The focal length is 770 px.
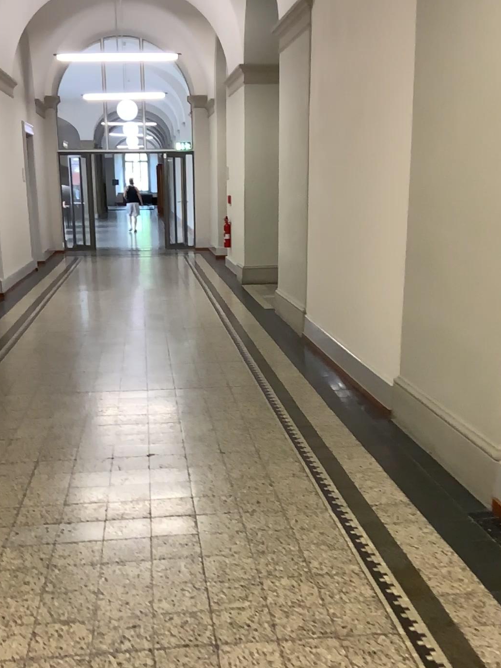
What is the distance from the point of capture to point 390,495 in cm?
364

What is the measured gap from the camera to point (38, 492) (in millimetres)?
3665

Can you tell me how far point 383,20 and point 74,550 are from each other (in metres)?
3.56

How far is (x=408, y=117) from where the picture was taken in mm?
4515

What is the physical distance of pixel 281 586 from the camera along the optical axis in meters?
2.81

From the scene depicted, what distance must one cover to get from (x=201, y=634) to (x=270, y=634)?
228mm

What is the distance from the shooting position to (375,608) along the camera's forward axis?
2669 millimetres

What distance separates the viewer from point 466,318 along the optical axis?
3789mm

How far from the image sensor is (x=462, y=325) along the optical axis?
12.6 ft

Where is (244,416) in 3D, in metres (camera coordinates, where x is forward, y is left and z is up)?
(4.87, 0.03, -0.52)

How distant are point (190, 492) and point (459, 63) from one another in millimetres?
2432

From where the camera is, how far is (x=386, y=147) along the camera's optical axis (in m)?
4.82

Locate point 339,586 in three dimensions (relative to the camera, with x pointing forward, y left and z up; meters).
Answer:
(2.82, -0.33, -0.93)

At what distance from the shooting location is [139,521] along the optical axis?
3.35 metres

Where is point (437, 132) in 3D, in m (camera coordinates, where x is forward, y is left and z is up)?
(4.13, -0.98, 1.05)
